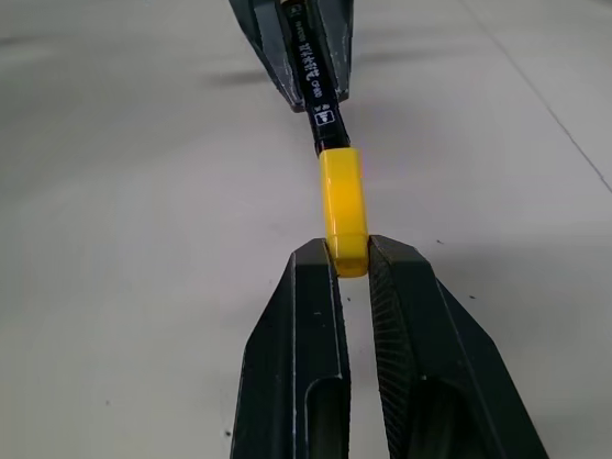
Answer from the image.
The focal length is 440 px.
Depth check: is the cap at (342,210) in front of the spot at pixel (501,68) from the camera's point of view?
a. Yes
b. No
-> a.
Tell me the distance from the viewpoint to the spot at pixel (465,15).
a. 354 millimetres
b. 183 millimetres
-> a.
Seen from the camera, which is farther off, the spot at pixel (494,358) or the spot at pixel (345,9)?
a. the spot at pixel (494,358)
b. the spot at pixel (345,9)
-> b.
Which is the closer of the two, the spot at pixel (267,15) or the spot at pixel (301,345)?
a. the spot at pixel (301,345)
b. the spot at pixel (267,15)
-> a.
